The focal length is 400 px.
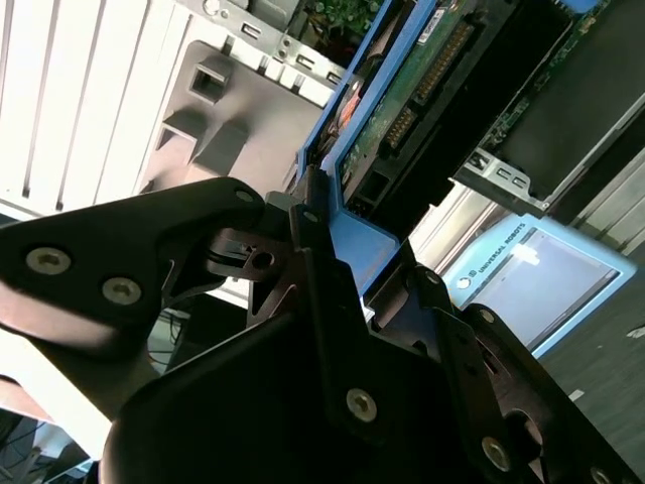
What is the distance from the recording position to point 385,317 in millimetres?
131

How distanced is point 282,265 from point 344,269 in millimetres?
23

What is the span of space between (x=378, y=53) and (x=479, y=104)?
0.084m

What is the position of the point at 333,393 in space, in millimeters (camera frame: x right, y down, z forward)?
(2, 26, 66)

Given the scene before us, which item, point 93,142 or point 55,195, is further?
point 55,195

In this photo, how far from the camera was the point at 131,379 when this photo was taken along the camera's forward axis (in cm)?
6.8

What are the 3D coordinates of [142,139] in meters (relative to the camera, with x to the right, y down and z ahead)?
(-0.204, -0.113, 0.452)

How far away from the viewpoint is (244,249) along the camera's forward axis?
0.356ft

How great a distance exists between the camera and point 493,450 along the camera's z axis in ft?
0.239

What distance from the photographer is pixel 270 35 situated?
246 mm

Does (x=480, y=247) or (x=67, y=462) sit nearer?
(x=480, y=247)

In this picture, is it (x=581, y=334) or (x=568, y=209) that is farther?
(x=581, y=334)

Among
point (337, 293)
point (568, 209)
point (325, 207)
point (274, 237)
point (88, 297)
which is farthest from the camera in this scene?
point (568, 209)

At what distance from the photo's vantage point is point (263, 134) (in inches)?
17.43

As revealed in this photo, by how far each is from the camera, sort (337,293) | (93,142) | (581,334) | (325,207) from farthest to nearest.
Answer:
(581,334)
(93,142)
(325,207)
(337,293)

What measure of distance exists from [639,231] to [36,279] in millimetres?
655

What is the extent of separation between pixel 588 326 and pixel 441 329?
6.590 ft

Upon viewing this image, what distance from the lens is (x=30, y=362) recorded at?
0.217 feet

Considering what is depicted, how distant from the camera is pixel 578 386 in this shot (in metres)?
1.931

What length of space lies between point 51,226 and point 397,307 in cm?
9.6

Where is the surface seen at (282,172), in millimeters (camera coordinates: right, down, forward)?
(-45, -77, 465)

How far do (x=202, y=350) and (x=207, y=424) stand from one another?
1.273m

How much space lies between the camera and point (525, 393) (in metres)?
0.101
